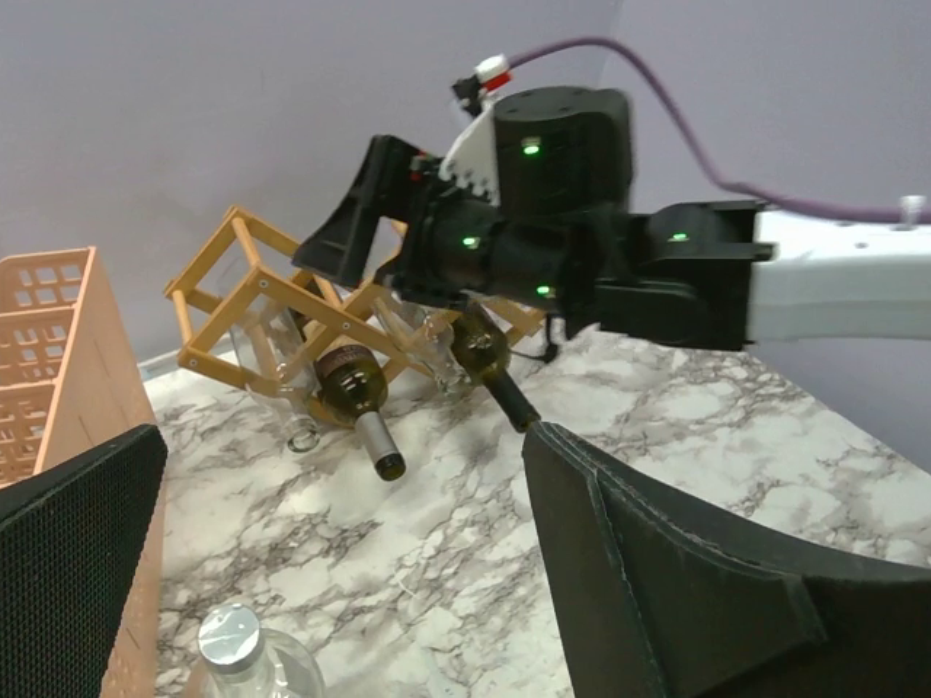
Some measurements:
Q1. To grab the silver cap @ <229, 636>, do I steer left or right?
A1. left

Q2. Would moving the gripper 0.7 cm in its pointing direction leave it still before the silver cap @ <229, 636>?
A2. Yes

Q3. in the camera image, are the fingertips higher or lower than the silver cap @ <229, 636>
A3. Higher

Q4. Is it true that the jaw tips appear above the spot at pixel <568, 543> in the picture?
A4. Yes

